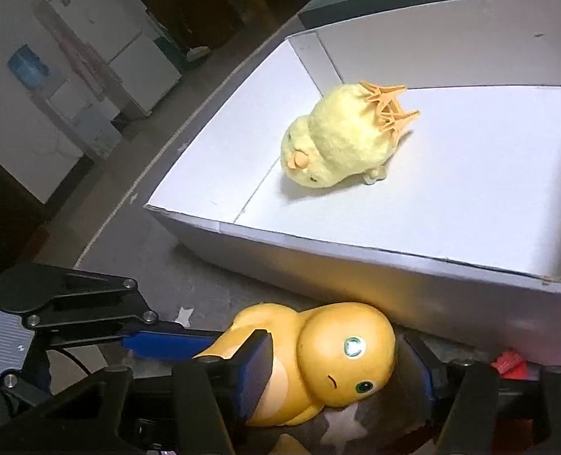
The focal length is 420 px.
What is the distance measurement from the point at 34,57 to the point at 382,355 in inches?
159.72

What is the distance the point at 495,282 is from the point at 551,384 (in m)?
0.037

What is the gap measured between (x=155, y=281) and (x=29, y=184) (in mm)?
3777

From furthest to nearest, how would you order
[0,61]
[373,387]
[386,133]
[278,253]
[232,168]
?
[0,61] → [232,168] → [386,133] → [278,253] → [373,387]

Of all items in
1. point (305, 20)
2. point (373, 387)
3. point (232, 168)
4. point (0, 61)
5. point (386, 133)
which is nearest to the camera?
point (373, 387)

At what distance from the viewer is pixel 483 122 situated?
23.7 cm

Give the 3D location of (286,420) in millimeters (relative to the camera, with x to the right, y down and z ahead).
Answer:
(1, 70, 142)

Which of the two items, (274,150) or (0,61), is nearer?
(274,150)

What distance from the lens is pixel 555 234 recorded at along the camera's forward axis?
16.5 centimetres

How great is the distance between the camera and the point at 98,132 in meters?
3.549

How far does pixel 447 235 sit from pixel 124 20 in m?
3.786

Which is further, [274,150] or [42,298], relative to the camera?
[274,150]

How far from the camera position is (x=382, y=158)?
240 millimetres

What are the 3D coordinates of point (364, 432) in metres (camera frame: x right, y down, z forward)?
(0.035, 0.090, 0.166)

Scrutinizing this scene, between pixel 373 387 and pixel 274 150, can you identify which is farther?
pixel 274 150

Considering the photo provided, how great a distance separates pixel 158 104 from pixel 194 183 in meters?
3.652

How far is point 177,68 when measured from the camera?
3.663 metres

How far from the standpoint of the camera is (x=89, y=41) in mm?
3025

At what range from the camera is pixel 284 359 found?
0.140 m

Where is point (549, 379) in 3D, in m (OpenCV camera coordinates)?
(0.058, 0.034, 0.074)

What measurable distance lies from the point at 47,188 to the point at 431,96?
3963 mm

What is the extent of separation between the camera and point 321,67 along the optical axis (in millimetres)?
335

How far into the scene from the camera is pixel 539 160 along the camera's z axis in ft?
0.639
